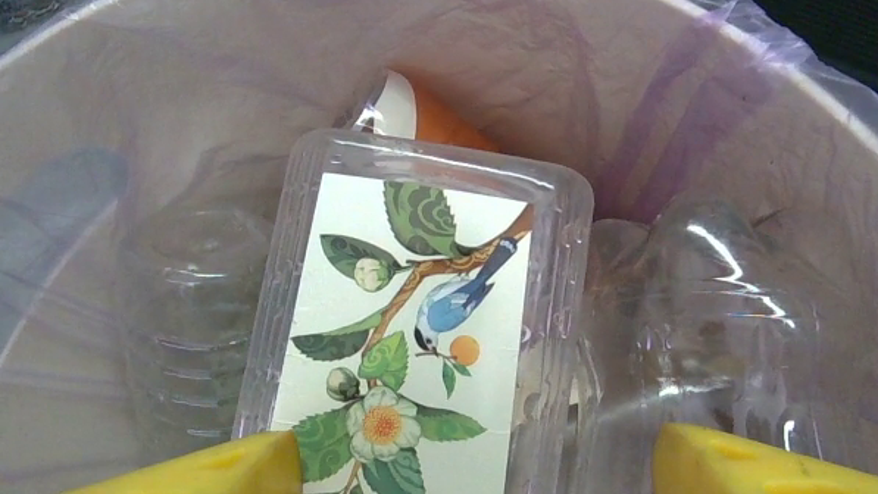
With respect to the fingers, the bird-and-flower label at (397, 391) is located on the left.
